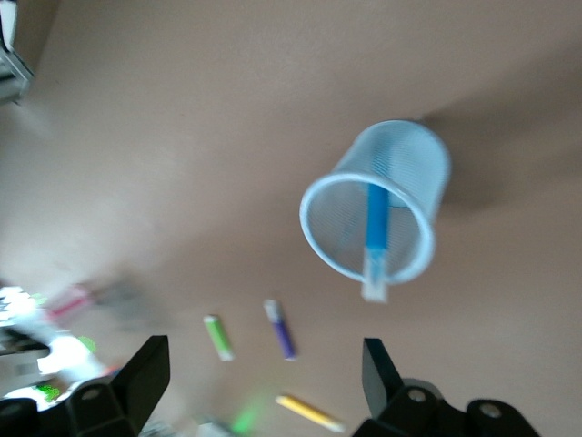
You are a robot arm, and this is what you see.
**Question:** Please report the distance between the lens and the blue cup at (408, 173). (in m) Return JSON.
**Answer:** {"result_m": 0.289}

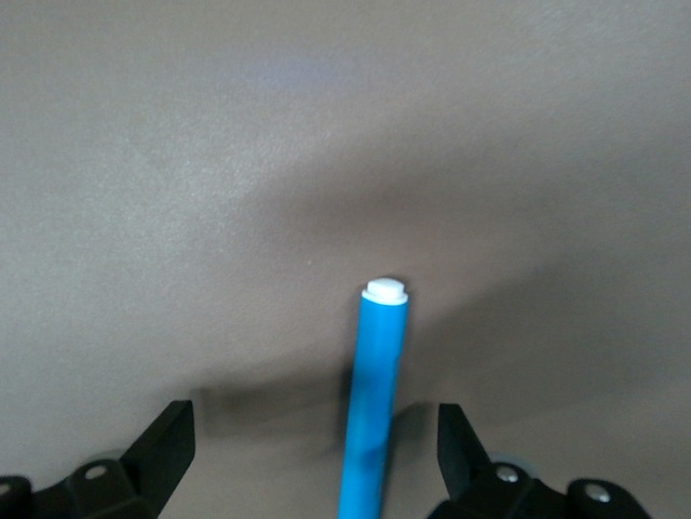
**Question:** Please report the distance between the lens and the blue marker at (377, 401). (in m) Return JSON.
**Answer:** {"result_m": 0.144}

